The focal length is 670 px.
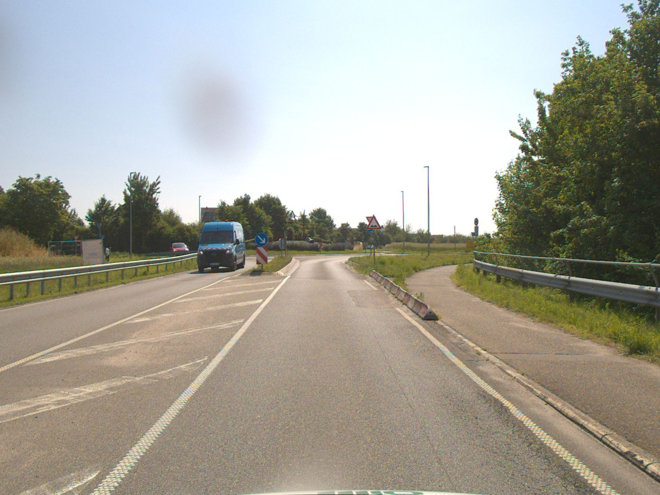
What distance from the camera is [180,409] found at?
613 centimetres

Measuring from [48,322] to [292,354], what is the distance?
19.9ft

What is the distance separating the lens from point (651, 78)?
678 inches

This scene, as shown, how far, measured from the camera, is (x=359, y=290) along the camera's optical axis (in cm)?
2087

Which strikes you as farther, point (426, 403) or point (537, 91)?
point (537, 91)

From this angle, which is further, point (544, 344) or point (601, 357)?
point (544, 344)

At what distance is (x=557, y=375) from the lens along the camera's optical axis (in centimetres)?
755

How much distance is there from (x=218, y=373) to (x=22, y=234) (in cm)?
6552

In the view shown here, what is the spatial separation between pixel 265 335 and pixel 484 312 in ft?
19.6

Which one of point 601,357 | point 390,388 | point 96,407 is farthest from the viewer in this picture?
point 601,357

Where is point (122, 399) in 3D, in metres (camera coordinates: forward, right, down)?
(6.43, -2.00, 1.40)

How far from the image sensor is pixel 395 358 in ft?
29.3

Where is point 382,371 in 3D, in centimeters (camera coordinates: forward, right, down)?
(797, 62, 141)

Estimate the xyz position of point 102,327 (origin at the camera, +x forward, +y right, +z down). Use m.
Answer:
(11.77, -4.00, 1.35)

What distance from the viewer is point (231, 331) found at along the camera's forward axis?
36.8 feet

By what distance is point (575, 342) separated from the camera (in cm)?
1030

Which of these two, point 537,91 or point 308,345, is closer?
point 308,345

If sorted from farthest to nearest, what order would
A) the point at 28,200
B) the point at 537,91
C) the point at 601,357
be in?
the point at 28,200, the point at 537,91, the point at 601,357

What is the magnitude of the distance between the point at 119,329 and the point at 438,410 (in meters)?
7.12

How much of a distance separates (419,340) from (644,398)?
435 centimetres

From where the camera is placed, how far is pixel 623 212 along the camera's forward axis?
47.8ft

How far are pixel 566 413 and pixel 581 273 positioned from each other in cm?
1186

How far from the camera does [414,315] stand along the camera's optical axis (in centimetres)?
1377
